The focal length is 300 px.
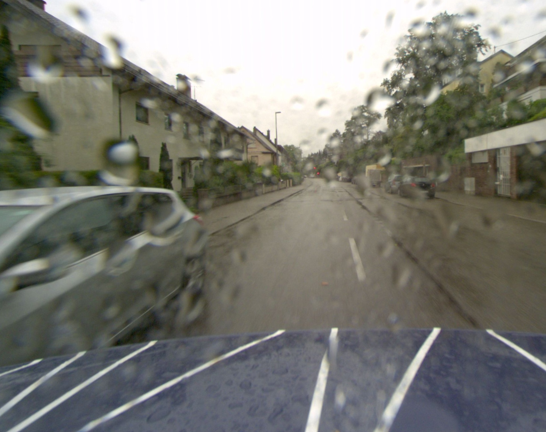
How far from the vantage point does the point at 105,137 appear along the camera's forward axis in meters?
15.4

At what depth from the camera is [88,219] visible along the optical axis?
9.92 feet

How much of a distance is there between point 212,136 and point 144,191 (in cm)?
1474

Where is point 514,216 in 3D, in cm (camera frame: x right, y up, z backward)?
(908, -10, -988)

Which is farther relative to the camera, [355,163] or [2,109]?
[355,163]

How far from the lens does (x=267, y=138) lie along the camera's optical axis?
7168 centimetres

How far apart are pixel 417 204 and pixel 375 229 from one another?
296 inches

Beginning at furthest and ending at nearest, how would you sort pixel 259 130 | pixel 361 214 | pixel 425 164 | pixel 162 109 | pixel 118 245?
pixel 259 130 > pixel 425 164 > pixel 162 109 > pixel 361 214 > pixel 118 245

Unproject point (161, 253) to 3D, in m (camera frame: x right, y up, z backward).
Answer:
(-1.11, -0.36, -3.59)

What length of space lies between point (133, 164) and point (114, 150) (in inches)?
40.6

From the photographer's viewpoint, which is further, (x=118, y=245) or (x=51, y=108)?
(x=51, y=108)

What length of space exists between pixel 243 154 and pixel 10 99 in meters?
24.5

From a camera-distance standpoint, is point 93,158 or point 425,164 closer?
point 93,158

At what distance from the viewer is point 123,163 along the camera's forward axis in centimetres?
1638

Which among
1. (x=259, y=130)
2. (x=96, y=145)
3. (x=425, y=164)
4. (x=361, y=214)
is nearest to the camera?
(x=361, y=214)

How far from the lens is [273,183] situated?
32.6 meters

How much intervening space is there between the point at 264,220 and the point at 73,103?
10.6 metres

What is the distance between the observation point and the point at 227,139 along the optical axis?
106 ft

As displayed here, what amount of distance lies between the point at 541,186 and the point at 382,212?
23.6 feet

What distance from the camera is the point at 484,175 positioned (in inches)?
612

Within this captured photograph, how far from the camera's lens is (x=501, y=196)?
45.6ft

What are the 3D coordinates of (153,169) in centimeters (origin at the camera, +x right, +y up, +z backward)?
(-655, 277, -1890)

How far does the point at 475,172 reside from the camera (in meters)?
16.6
